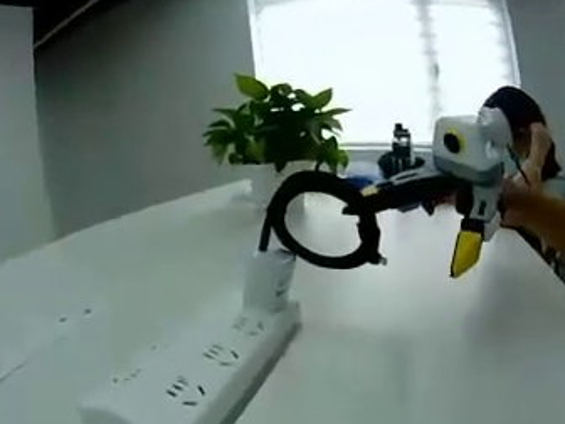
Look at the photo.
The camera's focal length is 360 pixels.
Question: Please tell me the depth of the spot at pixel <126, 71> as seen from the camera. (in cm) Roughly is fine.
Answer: 259

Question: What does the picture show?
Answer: A gripper with yellow-tipped jaws is near a looped black cable on a white table, with a white power strip in front and a green plant behind.

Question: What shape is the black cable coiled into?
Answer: A round loop

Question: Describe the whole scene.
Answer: A white table stands in a room with grey walls and a bright window at the back. On it are a white power strip with a white plug-in charger, a coiled black cable and a leafy green plant. On the right, a person with dark hair is partly hidden behind a white and grey gripper device with yellow tips.

